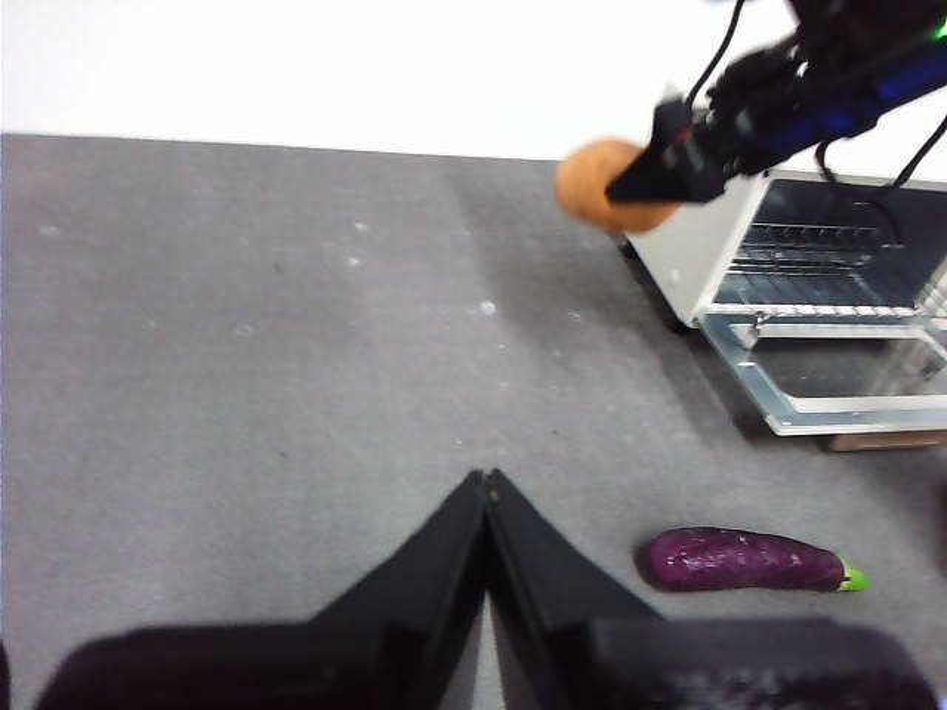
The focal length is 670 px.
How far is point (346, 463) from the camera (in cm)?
49.7
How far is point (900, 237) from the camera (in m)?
0.748
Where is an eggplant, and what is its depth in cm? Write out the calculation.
Location: (740, 559)
Edges: (635, 559), (844, 559)
Span in pixels = 844 - 635 = 209 px
Real span ≈ 14.5 cm
Depth = focal length · real span / span in pixels = 670 · 14.5 / 209 = 46.5 cm
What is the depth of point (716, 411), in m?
0.615
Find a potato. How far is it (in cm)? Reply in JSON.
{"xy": [607, 181], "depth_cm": 48.3}
